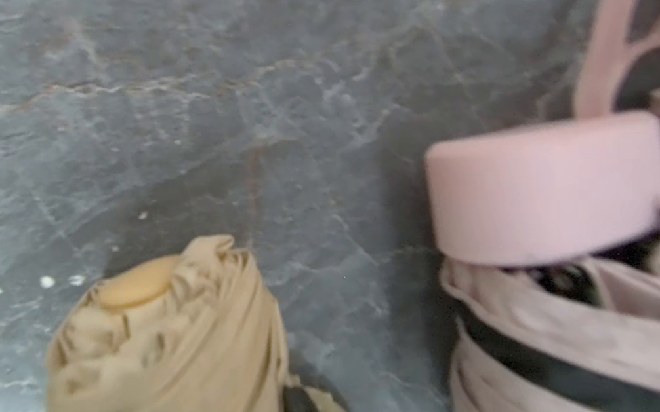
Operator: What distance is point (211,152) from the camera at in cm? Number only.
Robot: 10.9
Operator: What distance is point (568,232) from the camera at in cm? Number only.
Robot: 10.4
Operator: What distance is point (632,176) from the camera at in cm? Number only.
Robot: 11.2
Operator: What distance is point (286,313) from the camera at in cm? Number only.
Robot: 12.0
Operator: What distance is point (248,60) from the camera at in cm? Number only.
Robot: 11.0
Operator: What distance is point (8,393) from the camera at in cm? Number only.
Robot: 9.7
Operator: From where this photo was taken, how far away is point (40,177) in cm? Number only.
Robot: 9.4
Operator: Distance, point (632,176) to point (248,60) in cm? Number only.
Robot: 8.4
